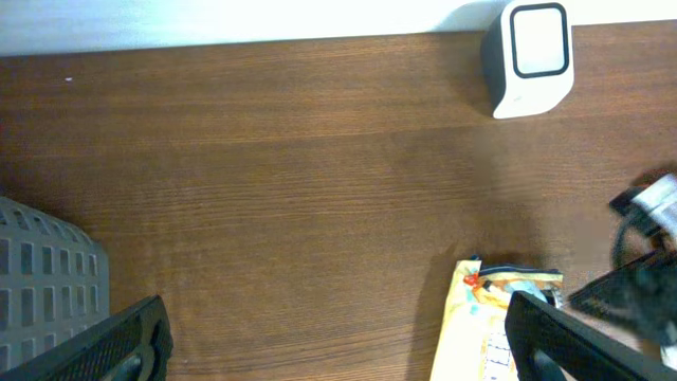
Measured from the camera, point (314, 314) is 398 millimeters away.
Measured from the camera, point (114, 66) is 462 millimeters away.
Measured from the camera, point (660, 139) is 467 millimeters away.
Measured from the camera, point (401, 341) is 394 millimeters away.
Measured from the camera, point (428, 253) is 419 millimeters away.
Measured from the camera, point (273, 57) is 473 millimeters away.
